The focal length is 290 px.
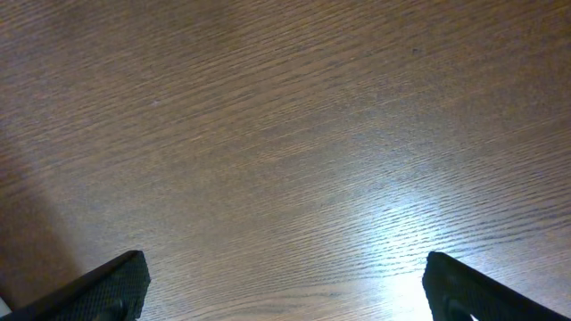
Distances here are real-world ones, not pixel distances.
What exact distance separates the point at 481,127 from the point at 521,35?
0.212ft

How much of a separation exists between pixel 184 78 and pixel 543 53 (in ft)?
0.808

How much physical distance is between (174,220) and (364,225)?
151mm

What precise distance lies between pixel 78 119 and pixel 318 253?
0.208 metres

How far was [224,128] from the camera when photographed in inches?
8.19

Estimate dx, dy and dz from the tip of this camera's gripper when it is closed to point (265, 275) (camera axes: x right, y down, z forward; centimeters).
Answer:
(-1.5, 6.3, 14.9)

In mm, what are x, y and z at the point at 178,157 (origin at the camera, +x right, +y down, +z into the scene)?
(-77, -1, 214)

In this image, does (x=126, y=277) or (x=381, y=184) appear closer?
(x=126, y=277)

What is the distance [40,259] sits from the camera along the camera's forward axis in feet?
0.777

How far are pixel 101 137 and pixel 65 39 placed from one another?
68 mm

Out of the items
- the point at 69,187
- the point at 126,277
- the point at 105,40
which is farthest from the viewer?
the point at 69,187

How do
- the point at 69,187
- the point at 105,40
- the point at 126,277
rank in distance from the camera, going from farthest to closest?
the point at 69,187
the point at 105,40
the point at 126,277

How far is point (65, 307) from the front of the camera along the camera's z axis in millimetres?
61

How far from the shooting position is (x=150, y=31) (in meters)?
0.189

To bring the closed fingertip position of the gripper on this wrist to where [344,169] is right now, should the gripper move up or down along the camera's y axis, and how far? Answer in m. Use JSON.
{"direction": "up", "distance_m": 0.027}

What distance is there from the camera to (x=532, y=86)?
0.202m

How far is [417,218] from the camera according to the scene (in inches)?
9.06

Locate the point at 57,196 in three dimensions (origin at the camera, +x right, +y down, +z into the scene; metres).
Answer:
(-0.174, 0.029, 0.221)

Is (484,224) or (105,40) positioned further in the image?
(484,224)

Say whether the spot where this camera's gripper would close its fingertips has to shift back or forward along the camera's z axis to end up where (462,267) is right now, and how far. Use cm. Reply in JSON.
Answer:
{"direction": "back", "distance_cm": 1.7}

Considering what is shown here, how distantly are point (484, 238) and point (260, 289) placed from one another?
191mm

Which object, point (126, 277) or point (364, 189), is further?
point (364, 189)

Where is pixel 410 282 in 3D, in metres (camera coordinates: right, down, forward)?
(0.110, 0.106, 0.247)

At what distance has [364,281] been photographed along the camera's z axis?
0.246m

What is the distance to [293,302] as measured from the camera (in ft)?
0.826

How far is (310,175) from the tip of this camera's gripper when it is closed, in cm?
12.8

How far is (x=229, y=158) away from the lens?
214 mm
